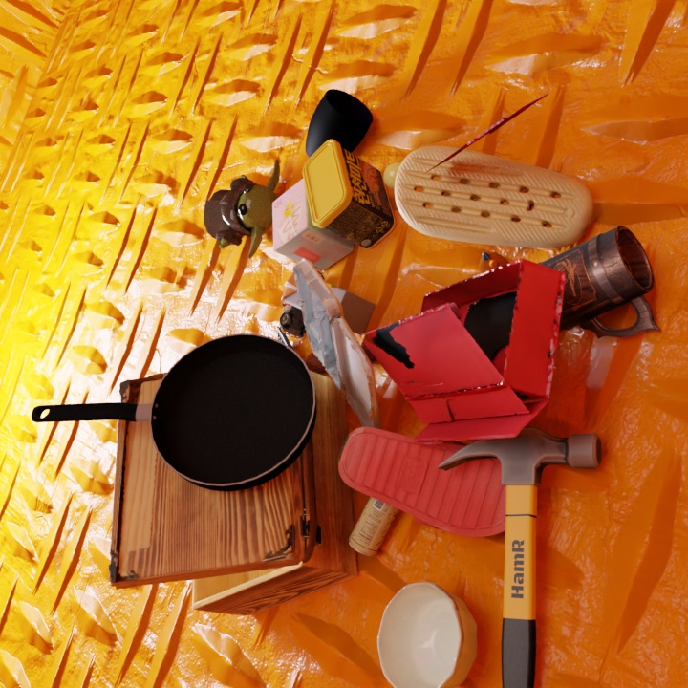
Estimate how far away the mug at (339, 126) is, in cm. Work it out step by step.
Endpoints: (309, 122), (372, 122)
Real size ≈ 9.8 cm
Apparent size = 372 − 309 = 63 px
Focal length ≈ 880 px
Distance = focal length × real size ÷ apparent size = 880 × 9.8 ÷ 63 = 136.9 cm
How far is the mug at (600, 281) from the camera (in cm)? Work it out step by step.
Endpoints: (595, 236), (624, 337)
Real size ≈ 11.1 cm
Apparent size = √((624 − 595)² + (337 − 236)²) = 105 px
Distance = focal length × real size ÷ apparent size = 880 × 11.1 ÷ 105 = 93.0 cm
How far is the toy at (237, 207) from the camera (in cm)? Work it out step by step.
Endpoints: (278, 160), (219, 247)
Real size ≈ 17.8 cm
Apparent size = √((278 − 219)² + (247 − 160)²) = 105 px
Distance = focal length × real size ÷ apparent size = 880 × 17.8 ÷ 105 = 149.2 cm
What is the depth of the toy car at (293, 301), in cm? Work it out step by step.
Endpoints: (299, 261), (296, 339)
Real size ≈ 11.7 cm
Apparent size = √((299 − 296)² + (339 − 261)²) = 78 px
Distance = focal length × real size ÷ apparent size = 880 × 11.7 ÷ 78 = 132.0 cm
